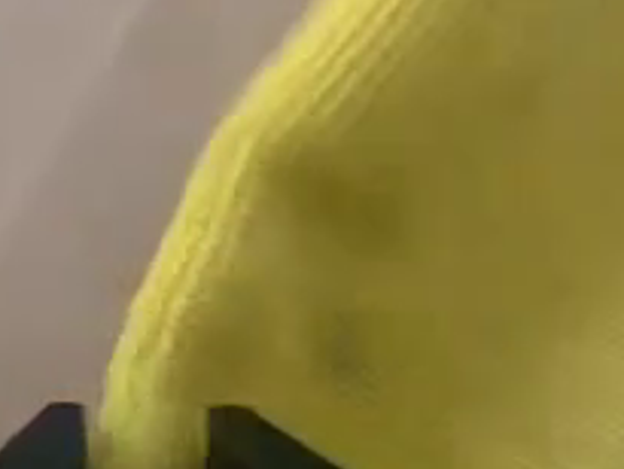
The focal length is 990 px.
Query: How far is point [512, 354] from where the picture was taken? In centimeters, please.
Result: 13.5 centimeters
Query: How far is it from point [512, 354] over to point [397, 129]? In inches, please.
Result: 1.4 inches
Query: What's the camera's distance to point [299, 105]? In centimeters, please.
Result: 11.1 centimeters
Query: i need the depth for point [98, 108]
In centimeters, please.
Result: 17.8 centimeters
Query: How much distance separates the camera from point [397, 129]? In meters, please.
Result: 0.120 meters
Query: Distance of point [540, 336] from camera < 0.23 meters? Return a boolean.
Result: True
